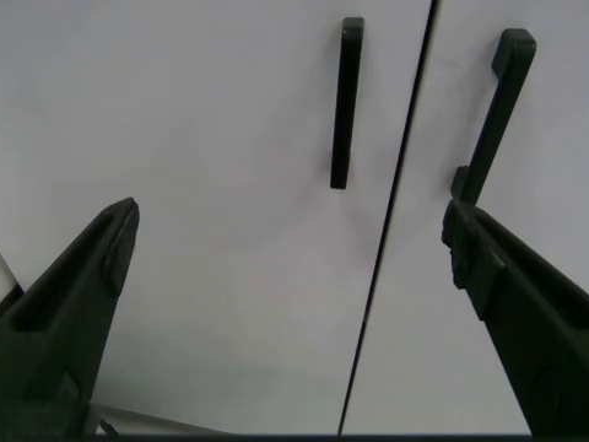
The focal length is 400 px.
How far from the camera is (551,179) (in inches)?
10.38

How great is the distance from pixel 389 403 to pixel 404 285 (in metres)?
0.192

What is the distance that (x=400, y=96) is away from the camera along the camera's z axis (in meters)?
0.246

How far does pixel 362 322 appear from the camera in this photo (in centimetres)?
38.9

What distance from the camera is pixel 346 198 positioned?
30.4 cm

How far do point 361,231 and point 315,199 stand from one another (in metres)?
0.046

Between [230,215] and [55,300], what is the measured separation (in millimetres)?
253

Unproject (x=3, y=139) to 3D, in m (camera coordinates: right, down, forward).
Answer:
(-0.244, -0.069, 0.315)

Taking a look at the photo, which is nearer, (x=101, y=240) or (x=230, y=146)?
(x=101, y=240)

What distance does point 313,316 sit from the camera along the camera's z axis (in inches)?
15.66

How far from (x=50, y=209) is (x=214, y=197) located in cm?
16.9

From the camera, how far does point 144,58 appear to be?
0.255m

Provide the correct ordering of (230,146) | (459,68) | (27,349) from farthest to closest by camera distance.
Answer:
(230,146) > (459,68) > (27,349)

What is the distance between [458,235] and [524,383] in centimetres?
4.3

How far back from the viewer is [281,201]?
0.316 m

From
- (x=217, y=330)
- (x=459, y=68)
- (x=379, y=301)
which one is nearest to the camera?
(x=459, y=68)

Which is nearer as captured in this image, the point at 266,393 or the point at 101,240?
the point at 101,240

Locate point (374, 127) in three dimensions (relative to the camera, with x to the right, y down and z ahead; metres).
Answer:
(0.051, -0.061, 0.261)

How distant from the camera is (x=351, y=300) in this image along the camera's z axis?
0.374 meters

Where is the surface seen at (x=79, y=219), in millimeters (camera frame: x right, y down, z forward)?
(-204, -2, 363)

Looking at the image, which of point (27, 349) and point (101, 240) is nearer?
point (27, 349)

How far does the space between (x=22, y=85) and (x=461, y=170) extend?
0.316 m

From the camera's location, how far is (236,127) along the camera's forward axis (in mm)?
279
